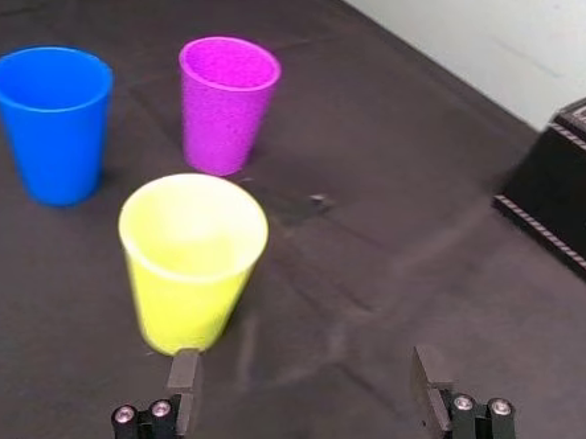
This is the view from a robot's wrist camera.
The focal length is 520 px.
Between the blue cup at (50, 122) and the surface at (312, 109), which is at greater depth?
The surface at (312, 109) is further.

What's the distance to the yellow-green cup at (192, 261) from the camera position?
The camera is 28 centimeters from the yellow-green cup at (192, 261).

how far away is the yellow-green cup at (192, 261) from the blue cup at (50, 122)
10 centimeters or so.

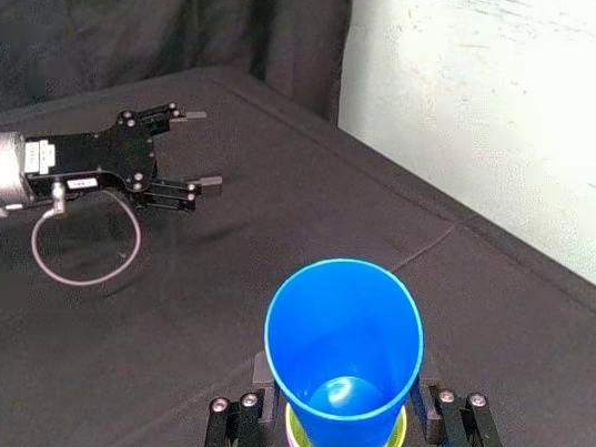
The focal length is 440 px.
Between the surface at (367, 365) and the surface at (202, 127), which is at greater depth?
The surface at (202, 127) is further.

What's the distance to the surface at (309, 387) from the camera position?
The camera is 20 centimeters from the surface at (309, 387).

how far away is the blue cup at (344, 344) from the surface at (202, 127)
53 centimeters or so.

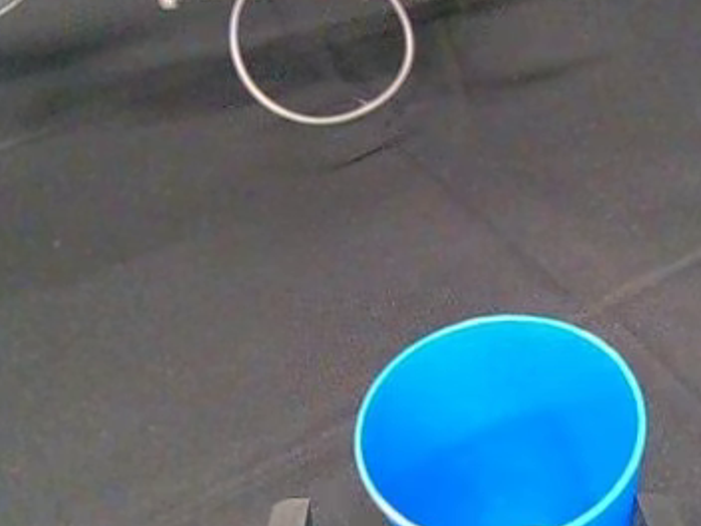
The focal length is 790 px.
Between the surface at (411, 407) and the upright blue cup at (502, 479), which is at greater depth?
The upright blue cup at (502, 479) is further.

What's the distance to the surface at (662, 40) from the camera position?
The camera is 43 centimeters from the surface at (662, 40).

how far away is the surface at (34, 271) from the upright blue cup at (502, 479)
24 centimeters or so.

